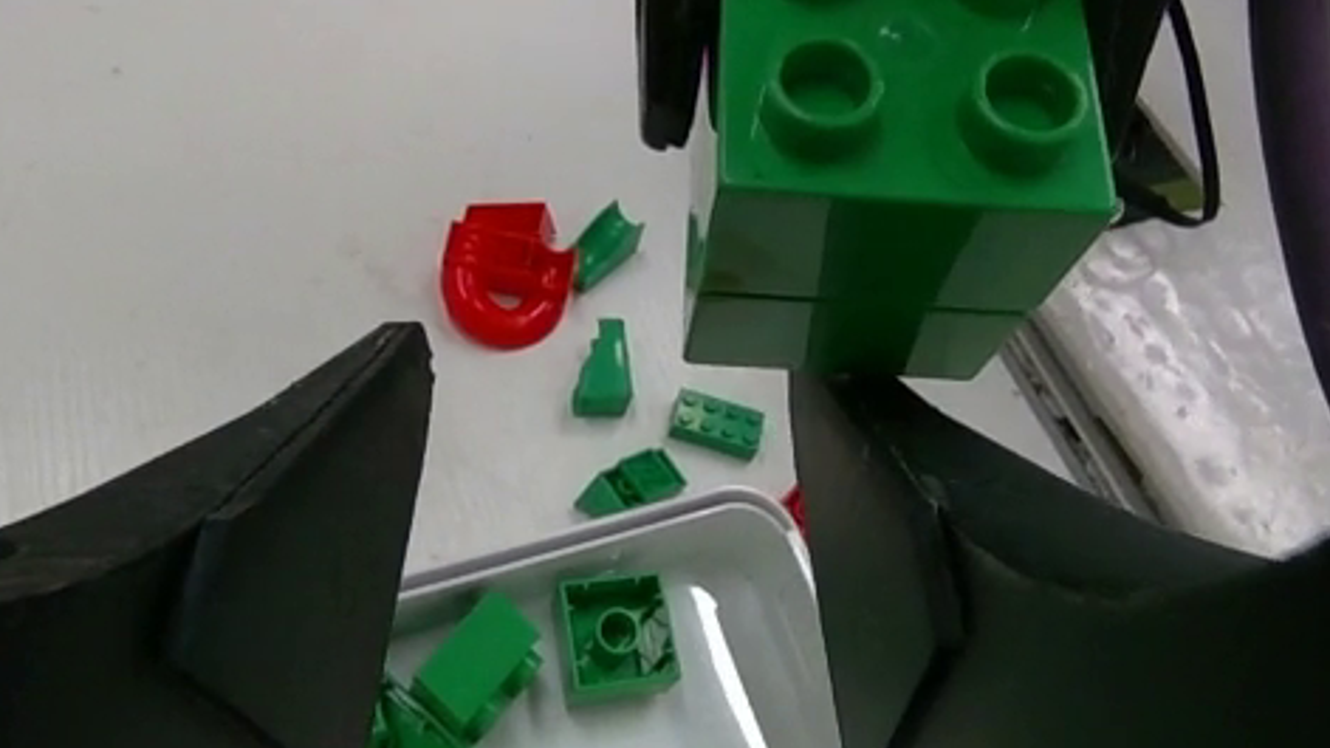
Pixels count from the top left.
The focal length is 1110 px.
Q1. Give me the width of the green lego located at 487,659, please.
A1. 34 millimetres

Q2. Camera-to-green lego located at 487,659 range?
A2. 297 millimetres

